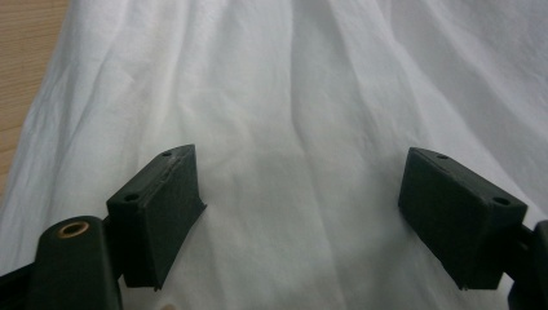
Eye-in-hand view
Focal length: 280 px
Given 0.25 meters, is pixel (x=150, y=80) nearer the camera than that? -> yes
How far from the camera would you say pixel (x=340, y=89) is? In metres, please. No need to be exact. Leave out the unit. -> 0.12
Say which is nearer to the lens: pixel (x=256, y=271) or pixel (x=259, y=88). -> pixel (x=256, y=271)
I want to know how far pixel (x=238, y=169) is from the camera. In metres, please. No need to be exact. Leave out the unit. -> 0.11
